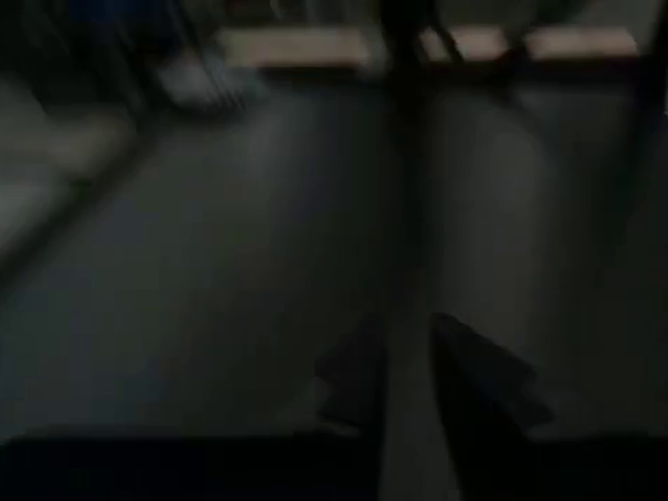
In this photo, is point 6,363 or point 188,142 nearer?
point 6,363

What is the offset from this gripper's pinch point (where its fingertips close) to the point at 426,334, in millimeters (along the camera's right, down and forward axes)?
(59, 49, 256)

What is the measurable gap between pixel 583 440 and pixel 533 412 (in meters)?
0.013

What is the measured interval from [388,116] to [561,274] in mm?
312

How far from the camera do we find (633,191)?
451 millimetres

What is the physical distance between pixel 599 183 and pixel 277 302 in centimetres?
35.9

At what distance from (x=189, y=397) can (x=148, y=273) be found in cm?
14.8

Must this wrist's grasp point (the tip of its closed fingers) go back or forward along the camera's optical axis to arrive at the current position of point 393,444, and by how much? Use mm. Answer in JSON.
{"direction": "forward", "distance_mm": 201}

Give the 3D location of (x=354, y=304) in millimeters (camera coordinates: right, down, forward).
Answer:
(18, 47, 394)

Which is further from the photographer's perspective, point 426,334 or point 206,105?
point 206,105

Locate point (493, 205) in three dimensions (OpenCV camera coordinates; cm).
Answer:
(16.6, -4.7, 45.9)

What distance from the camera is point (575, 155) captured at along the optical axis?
0.499 meters

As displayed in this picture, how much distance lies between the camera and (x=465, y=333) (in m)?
0.088

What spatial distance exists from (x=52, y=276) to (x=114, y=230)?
74mm

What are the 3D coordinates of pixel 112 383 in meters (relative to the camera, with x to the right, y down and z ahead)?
(-0.176, 0.106, 0.368)

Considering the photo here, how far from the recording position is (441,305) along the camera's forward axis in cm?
38.2

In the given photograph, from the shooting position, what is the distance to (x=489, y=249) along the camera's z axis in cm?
41.8

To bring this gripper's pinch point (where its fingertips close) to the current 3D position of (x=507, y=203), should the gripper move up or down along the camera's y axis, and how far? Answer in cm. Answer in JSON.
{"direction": "up", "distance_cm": 6.8}

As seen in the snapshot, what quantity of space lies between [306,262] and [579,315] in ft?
0.803

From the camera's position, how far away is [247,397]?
34.6 centimetres

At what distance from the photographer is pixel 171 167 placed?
1.849ft

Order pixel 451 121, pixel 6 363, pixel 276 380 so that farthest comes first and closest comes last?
pixel 451 121
pixel 6 363
pixel 276 380

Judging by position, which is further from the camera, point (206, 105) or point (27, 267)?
point (206, 105)

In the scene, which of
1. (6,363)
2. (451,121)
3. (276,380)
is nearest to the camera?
(276,380)

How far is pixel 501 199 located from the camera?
1.517 ft

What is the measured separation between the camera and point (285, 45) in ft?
2.536

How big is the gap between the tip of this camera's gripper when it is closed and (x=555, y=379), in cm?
27.5
